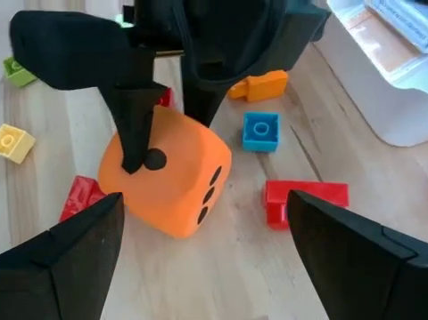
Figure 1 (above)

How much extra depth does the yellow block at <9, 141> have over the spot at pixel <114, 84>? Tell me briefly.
By about 13.7 centimeters.
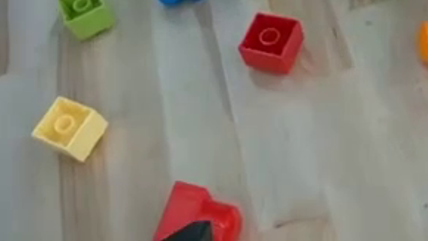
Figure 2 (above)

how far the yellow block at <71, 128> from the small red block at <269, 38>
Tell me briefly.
Looks like 14.1 centimeters.
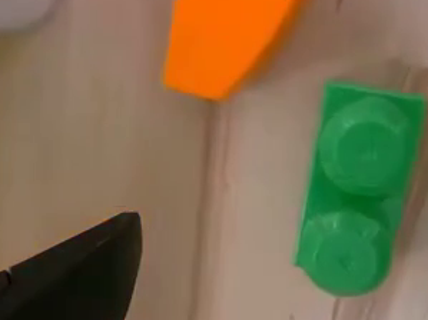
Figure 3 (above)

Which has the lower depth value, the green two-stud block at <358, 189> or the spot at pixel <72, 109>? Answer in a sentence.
The green two-stud block at <358, 189> is the nearer one.
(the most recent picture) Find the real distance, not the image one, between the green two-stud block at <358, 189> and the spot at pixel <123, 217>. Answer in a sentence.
The distance is about 6.2 centimeters.
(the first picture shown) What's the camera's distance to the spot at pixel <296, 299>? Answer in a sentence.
I'd say 23.6 centimeters.
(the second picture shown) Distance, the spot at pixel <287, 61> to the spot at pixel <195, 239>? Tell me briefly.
Estimated: 23.7 centimeters.
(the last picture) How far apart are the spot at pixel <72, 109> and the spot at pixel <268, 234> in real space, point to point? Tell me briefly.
Around 9.0 centimeters, point to point.
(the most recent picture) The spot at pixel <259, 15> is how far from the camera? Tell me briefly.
Somewhere near 12.7 centimeters.
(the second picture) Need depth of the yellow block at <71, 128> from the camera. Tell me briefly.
Close to 33.4 centimeters.
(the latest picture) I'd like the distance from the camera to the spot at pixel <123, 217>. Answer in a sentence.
It's roughly 10.5 centimeters from the lens.
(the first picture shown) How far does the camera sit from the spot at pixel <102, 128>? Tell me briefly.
Depth: 30.7 centimeters.
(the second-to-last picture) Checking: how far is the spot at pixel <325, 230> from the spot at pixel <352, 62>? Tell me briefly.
Approximately 11.7 centimeters.
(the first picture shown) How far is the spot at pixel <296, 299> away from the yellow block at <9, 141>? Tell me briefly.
Close to 31.4 centimeters.
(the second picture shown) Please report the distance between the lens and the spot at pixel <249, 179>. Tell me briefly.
29.6 centimeters from the camera.
